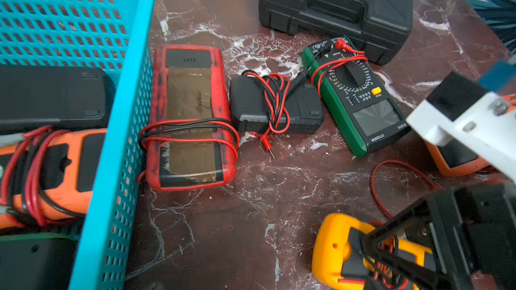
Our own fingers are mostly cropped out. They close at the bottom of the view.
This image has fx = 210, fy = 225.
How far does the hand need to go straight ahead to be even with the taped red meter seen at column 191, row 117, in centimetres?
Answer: About 16.6 cm.
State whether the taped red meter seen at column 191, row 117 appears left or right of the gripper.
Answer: Left.
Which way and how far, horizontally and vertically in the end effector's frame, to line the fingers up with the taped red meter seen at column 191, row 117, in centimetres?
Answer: Left: 8.1 cm; up: 3.6 cm.
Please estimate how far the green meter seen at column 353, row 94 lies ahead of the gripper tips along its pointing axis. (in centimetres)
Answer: About 22.8 cm.
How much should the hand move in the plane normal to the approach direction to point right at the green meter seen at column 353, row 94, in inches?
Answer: Right: 4.7 in; up: 2.0 in.
